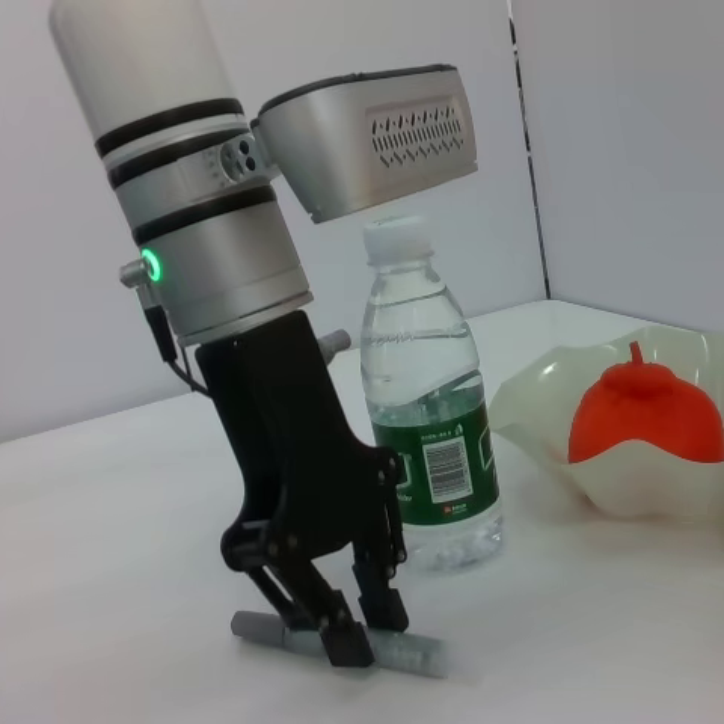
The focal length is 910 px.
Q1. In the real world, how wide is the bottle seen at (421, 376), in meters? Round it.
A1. 0.06 m

